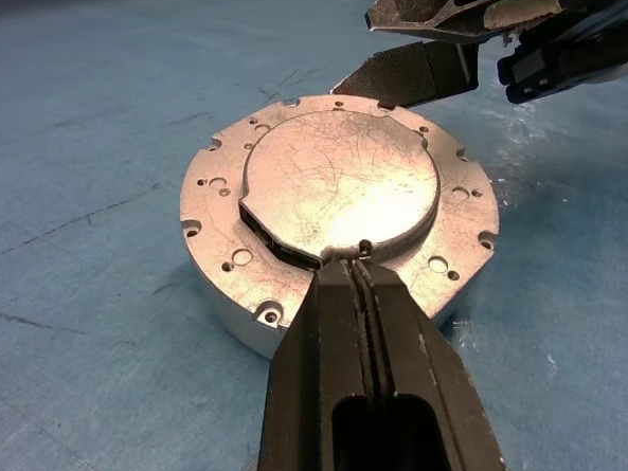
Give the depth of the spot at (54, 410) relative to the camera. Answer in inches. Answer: about 4.3 inches
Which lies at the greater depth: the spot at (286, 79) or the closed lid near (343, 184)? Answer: the spot at (286, 79)
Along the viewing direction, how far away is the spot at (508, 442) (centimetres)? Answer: about 10.9 centimetres
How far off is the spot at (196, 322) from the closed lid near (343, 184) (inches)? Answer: about 2.5 inches
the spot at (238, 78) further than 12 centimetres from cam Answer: yes
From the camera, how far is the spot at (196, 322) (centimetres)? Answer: about 13.4 centimetres
